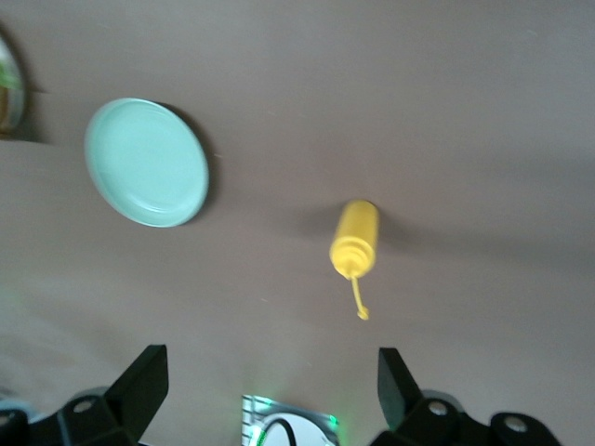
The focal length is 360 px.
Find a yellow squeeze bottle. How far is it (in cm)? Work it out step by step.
Position in the image: (356, 236)
Edges: (330, 256), (374, 260)
Span in pixels = √((374 - 330)² + (260 - 256)²) = 44 px
True span ≈ 4.8 cm
Depth = focal length · true span / span in pixels = 360 · 4.8 / 44 = 39.3 cm
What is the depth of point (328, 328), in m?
0.618
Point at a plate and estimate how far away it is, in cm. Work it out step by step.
Position in the image: (147, 166)
Edges: (96, 112), (196, 212)
Span in pixels = √((196 - 96)² + (212 - 112)²) = 141 px
True span ≈ 20.7 cm
Depth = focal length · true span / span in pixels = 360 · 20.7 / 141 = 52.9 cm
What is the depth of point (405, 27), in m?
0.421
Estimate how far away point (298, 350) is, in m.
0.652
